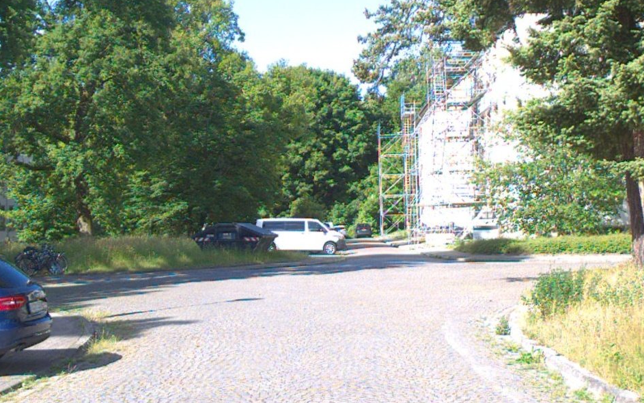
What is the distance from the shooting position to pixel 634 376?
33.4 ft

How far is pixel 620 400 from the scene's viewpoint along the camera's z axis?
9779 mm

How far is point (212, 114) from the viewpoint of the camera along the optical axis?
254 feet

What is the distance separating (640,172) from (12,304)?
11.4 metres

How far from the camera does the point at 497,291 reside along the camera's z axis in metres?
24.9

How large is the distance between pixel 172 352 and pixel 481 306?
7.65 meters

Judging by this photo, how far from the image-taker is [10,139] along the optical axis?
6119cm

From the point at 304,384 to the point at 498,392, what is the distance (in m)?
1.96

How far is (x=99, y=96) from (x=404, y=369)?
49.7 m

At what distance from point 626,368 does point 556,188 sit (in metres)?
39.4

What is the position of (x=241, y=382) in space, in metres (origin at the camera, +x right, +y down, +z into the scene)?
(-0.86, 1.84, 11.74)

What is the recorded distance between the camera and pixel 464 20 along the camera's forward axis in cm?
2167

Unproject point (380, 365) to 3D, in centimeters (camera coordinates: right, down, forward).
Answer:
(68, 180, 1274)

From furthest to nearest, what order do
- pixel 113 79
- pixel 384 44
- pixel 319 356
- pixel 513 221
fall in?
pixel 113 79 → pixel 513 221 → pixel 384 44 → pixel 319 356

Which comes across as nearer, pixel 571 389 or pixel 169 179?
pixel 571 389

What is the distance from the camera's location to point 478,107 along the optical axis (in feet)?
232

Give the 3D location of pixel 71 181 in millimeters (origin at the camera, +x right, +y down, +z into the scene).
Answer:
(-14642, -1097, 64865)

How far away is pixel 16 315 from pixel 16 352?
41cm

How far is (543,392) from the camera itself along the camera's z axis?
1057 cm

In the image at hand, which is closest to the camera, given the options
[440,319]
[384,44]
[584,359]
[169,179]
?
[584,359]

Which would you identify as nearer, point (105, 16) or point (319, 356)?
point (319, 356)

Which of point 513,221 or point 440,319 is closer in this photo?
point 440,319

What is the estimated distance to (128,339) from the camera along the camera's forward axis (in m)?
17.8
